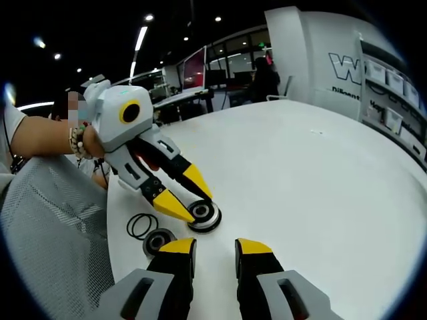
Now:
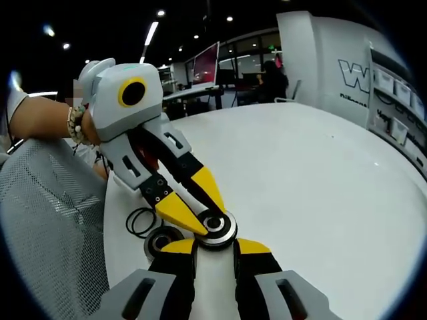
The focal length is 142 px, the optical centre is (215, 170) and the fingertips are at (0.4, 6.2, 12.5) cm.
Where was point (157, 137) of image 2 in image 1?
[151, 144]
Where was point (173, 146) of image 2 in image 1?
[166, 150]
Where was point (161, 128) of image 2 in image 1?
[154, 137]
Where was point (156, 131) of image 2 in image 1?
[150, 139]
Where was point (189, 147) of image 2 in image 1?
[178, 150]
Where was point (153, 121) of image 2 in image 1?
[147, 132]
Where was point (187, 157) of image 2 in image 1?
[178, 158]
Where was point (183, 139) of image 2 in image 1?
[173, 144]
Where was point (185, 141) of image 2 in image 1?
[175, 145]
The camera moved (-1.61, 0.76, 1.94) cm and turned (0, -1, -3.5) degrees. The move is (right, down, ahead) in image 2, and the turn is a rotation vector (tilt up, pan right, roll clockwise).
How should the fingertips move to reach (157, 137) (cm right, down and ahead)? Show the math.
Same point in image 1: (151, 144)
Lens distortion: too large to triangulate
Depth ~ 13.5 cm
Right of the camera ~ -6.0 cm
Down from the camera ~ -3.4 cm
From the fingertips = (right, down, depth) - fingertips = (-6.0, -3.4, 13.5) - (0.4, 6.2, 12.5) = (-6.4, -9.6, 1.0) cm
Between the fingers? no
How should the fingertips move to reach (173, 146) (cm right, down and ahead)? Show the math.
Same point in image 1: (166, 150)
Lens distortion: small
With the camera's turn undone = (166, 150) rotated by (0, 1, 3.5) degrees = (170, 147)
Parallax in x = 170 - 173 = -3 px, too small to triangulate
Depth ~ 13.7 cm
Right of the camera ~ -4.2 cm
Down from the camera ~ -2.4 cm
From the fingertips = (right, down, depth) - fingertips = (-4.2, -2.4, 13.7) - (0.4, 6.2, 12.5) = (-4.6, -8.6, 1.2) cm
Between the fingers? no
